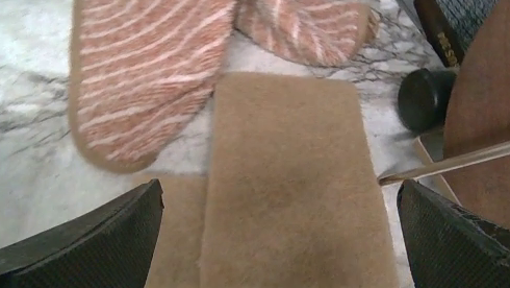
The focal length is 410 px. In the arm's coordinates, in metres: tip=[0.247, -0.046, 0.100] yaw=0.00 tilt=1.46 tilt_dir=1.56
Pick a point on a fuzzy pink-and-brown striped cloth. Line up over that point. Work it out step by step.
Fuzzy pink-and-brown striped cloth: at (162, 1)
Where the gripper would land: (259, 254)
Gap right in the picture: about -0.070 m
Gap up in the picture: about 0.155 m
Picture right, in the arm's axes = (cos(yaw), sin(yaw)) = (cos(0.00), sin(0.00)) = (1.000, 0.000)
Picture up, in the arm's axes = (-sin(yaw), cos(yaw)) = (0.000, 1.000)
Move = gap right * picture right + gap up * picture up = -0.070 * (1.000, 0.000) + 0.155 * (0.000, 1.000) = (-0.070, 0.155) m
New position = tip + move = (0.247, -0.046) + (-0.070, 0.155) = (0.177, 0.109) m
Length of the move = sqrt((-0.070)^2 + 0.155^2) = 0.170 m
Lined up before moving (within 0.02 m)? 0.170 >= 0.02, so no
